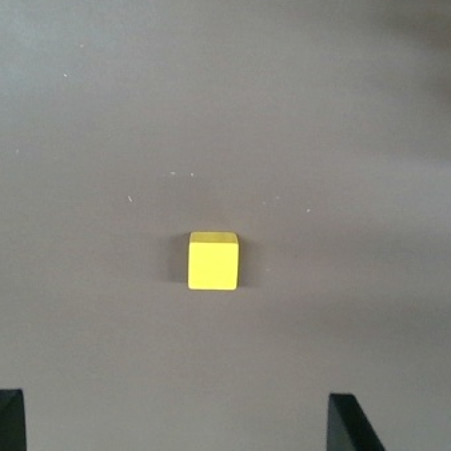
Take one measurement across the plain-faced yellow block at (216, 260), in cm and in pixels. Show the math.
Physical size ≈ 5.0 cm
Endpoints: (188, 260), (238, 260)
Size in the image = 238 - 188 = 50 px
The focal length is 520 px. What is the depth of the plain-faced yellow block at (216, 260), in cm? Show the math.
Distance from the camera = focal length · physical size / size in the image = 520 · 5.0 / 50 = 52.0 cm
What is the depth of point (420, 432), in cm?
62.0
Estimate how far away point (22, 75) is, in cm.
53.1
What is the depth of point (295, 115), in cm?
54.0
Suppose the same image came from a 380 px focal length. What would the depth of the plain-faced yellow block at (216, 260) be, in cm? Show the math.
Distance from the camera = focal length · physical size / size in the image = 380 · 5.0 / 50 = 38.0 cm
